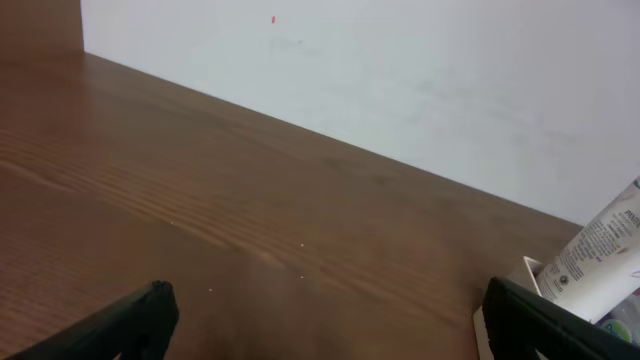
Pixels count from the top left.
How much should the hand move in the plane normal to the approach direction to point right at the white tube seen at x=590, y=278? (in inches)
right: 7.6 inches; down: 3.6 inches
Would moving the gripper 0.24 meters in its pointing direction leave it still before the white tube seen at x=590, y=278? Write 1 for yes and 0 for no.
0
